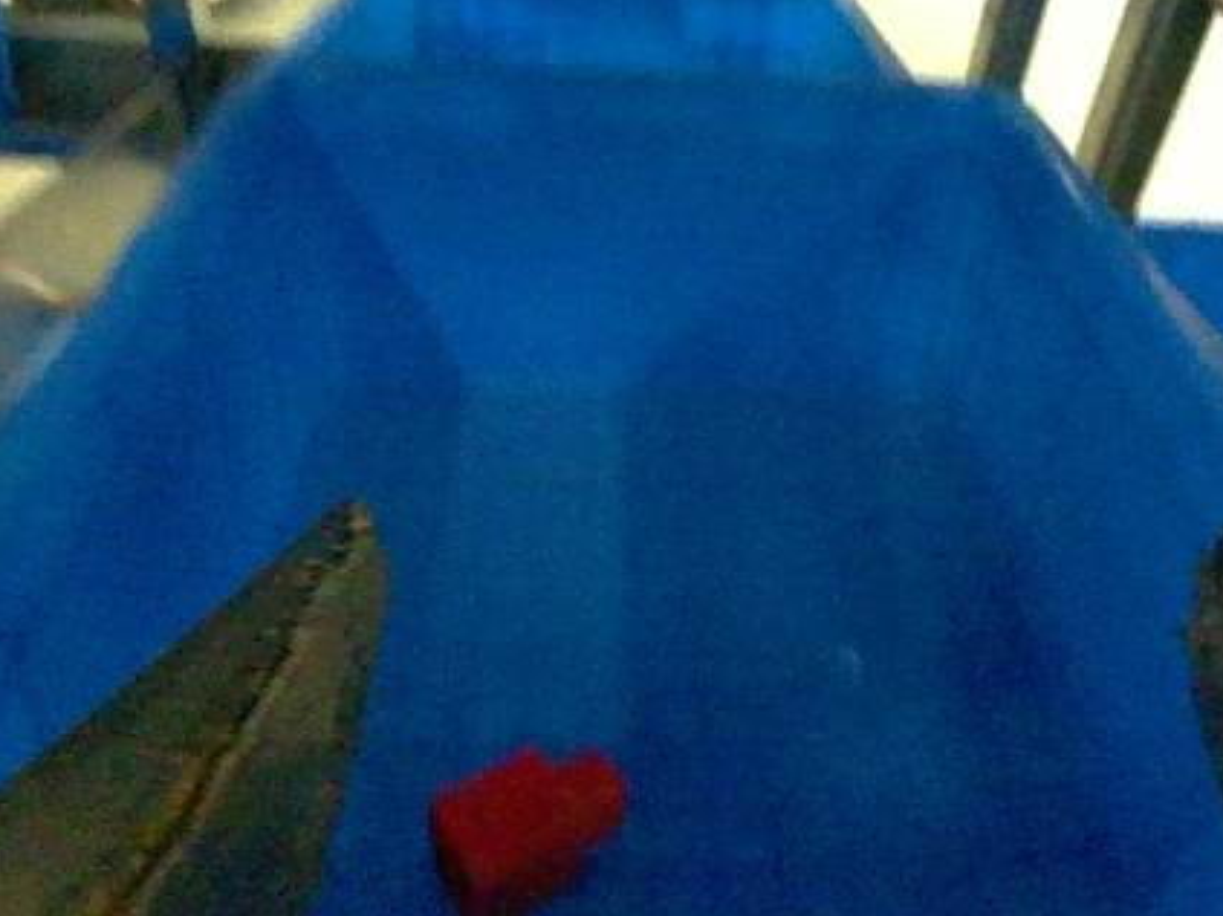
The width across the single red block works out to 58mm.
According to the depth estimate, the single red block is 334mm from the camera.
